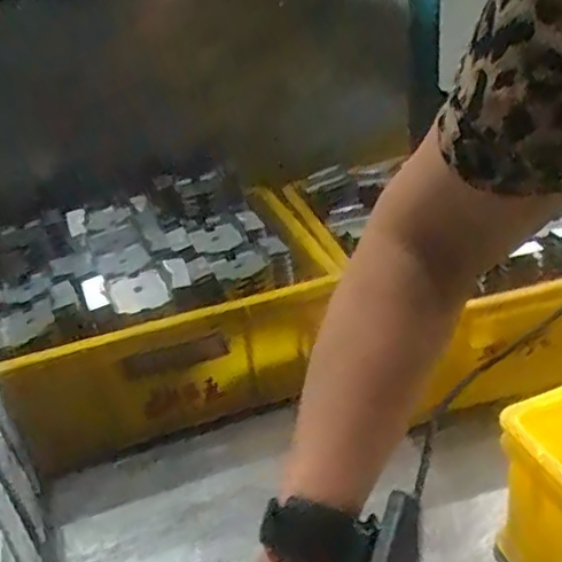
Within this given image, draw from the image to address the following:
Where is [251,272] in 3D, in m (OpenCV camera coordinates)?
(-0.026, -0.007, 0.611)

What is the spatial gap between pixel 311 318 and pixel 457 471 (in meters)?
0.191

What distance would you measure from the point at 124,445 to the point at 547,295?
0.397 m

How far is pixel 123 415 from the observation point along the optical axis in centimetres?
60.5

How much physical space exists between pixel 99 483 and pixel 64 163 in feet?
1.246

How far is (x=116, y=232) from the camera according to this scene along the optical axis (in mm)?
702

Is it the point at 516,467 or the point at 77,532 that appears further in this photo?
the point at 77,532

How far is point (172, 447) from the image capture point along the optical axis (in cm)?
62.6

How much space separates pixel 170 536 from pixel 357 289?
297 mm

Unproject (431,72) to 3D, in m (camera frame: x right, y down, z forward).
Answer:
(0.185, -0.254, 0.847)

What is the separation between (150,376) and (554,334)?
14.23 inches

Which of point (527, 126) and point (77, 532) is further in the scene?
point (77, 532)

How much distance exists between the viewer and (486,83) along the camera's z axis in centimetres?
29.5

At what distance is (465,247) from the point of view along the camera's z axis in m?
0.356

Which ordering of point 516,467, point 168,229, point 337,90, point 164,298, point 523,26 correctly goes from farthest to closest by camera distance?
point 337,90 → point 168,229 → point 164,298 → point 516,467 → point 523,26

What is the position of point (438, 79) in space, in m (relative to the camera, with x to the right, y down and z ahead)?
(0.195, -0.247, 0.852)

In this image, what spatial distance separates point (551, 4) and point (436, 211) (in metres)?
0.116

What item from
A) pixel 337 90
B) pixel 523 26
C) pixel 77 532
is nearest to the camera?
pixel 523 26

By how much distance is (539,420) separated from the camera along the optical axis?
0.447m

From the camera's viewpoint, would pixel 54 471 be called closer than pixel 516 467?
No

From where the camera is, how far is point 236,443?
631 mm

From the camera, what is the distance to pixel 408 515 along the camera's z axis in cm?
37.6

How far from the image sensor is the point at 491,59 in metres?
0.290
